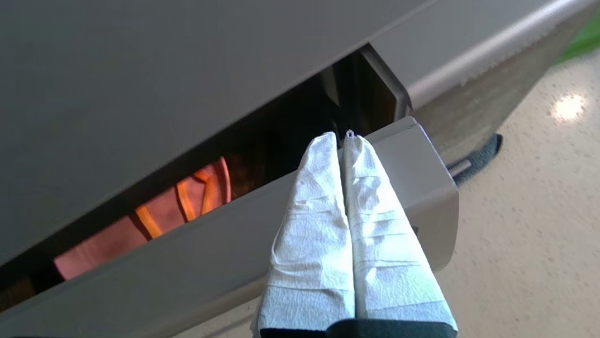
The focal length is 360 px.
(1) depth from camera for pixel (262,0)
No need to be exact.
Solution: Roughly 0.14m.
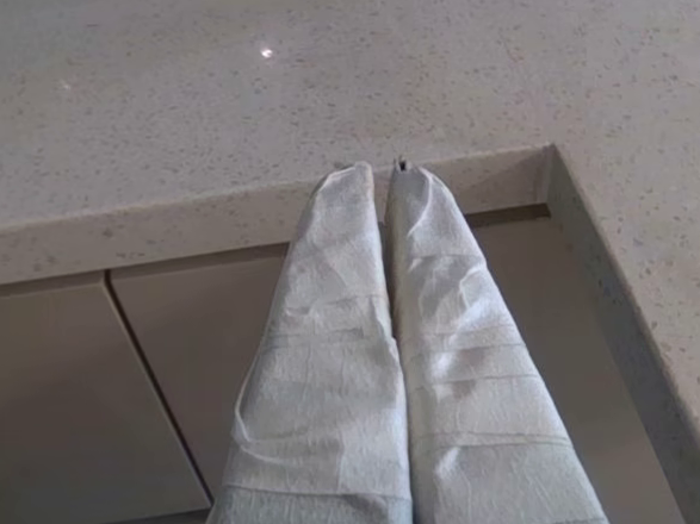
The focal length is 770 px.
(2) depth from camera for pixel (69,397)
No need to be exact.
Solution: Roughly 0.41m.
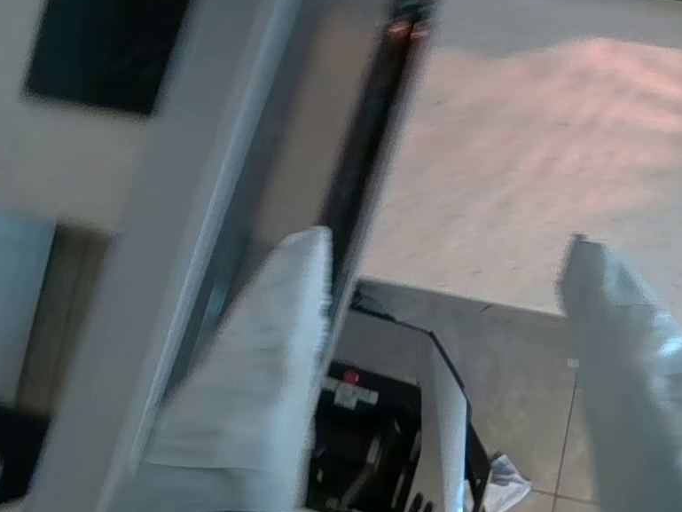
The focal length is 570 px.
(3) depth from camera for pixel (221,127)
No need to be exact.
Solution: Roughly 0.20m.
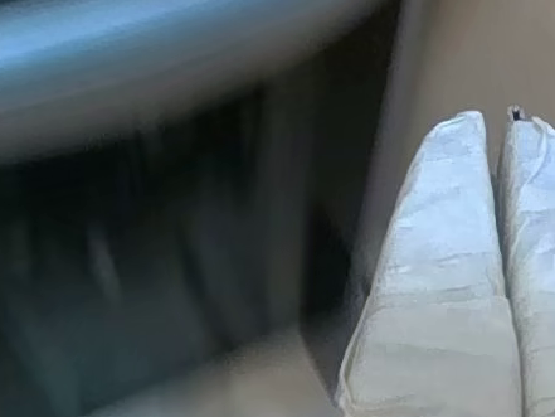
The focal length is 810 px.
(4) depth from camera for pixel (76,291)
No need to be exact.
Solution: Roughly 0.41m.
